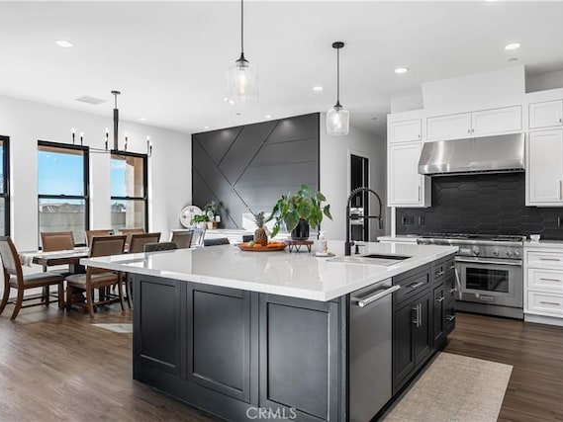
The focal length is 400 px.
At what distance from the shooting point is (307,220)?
307 cm

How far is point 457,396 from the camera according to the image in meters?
2.54

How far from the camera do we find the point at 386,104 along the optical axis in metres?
5.92

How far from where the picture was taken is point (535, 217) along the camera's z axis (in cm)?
460

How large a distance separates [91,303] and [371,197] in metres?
5.57

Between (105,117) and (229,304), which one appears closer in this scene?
(229,304)

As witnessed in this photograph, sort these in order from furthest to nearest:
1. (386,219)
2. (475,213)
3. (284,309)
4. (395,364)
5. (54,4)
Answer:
(386,219)
(475,213)
(54,4)
(395,364)
(284,309)

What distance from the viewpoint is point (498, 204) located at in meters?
4.87

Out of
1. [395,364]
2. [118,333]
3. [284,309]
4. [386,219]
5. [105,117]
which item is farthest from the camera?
[386,219]

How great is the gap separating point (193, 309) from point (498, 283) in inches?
138

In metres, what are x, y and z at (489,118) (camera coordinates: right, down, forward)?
(2.42, -1.08, 4.57)

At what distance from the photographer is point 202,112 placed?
6.44 m

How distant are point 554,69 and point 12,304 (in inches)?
286

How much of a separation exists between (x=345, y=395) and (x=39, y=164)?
236 inches

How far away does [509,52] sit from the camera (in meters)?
3.98

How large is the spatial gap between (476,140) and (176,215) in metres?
5.58

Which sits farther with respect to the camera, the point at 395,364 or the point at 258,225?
the point at 258,225

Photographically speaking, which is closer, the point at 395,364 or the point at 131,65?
the point at 395,364

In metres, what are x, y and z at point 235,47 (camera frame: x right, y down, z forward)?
(-0.45, -1.61, 3.94)

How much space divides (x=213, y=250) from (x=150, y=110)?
390 cm

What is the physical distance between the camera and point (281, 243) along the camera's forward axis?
3319 mm

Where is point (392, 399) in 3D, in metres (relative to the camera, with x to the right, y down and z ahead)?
(0.69, 1.17, 2.45)

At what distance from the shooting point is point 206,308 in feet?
7.60
